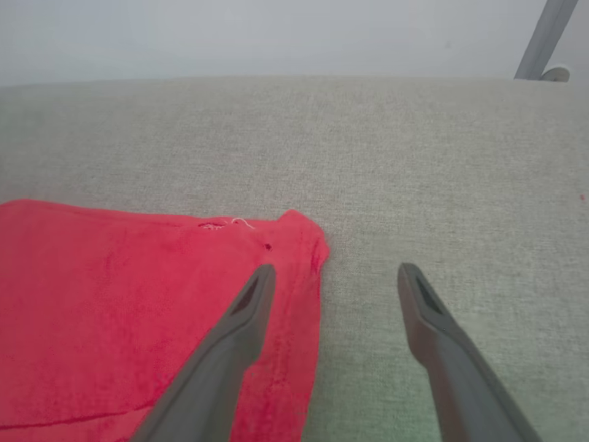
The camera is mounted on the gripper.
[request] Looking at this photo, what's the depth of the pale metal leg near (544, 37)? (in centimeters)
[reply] Approximately 38.9 cm.
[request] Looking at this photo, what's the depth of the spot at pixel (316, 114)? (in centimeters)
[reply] Approximately 26.1 cm.
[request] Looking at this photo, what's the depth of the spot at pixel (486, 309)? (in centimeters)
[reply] Approximately 14.2 cm.
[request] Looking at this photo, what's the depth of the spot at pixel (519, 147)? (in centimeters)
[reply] Approximately 20.5 cm.
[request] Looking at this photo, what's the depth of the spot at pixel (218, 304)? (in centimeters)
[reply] Approximately 15.9 cm.
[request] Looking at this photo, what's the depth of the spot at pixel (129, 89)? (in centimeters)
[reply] Approximately 34.3 cm.
